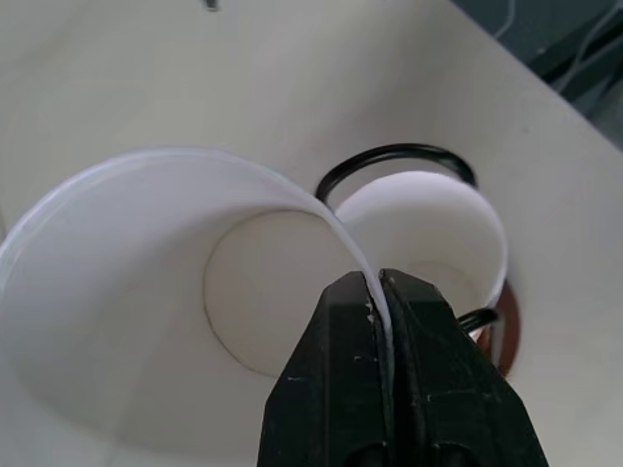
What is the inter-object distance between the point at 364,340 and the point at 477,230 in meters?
0.154

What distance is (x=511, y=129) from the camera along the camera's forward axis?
0.325 meters

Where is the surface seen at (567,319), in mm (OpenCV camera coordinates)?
(136, 46, 271)

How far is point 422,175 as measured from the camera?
0.206m

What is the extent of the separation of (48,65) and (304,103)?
258 mm

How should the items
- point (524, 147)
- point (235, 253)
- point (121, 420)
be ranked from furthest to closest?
1. point (524, 147)
2. point (235, 253)
3. point (121, 420)

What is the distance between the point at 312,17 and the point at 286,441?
40.0 cm

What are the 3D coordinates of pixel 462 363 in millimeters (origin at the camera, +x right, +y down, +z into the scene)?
(20, 17, 67)

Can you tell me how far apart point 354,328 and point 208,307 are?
3.27 inches

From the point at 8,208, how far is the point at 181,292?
342 millimetres

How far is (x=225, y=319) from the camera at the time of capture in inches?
5.79

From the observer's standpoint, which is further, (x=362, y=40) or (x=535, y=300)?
(x=362, y=40)

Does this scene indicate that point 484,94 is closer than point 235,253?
No

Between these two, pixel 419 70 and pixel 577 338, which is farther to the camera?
pixel 419 70

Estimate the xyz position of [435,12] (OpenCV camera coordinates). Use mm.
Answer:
(91, -162, 381)

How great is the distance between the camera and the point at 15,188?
1.375 feet

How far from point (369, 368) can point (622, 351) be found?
0.249 m

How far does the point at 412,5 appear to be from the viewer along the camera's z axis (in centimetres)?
38.9

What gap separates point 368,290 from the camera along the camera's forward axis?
0.081 m

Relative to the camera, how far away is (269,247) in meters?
0.139

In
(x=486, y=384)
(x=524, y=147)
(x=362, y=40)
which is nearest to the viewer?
(x=486, y=384)

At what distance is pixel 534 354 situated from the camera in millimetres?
267

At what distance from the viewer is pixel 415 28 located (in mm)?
379
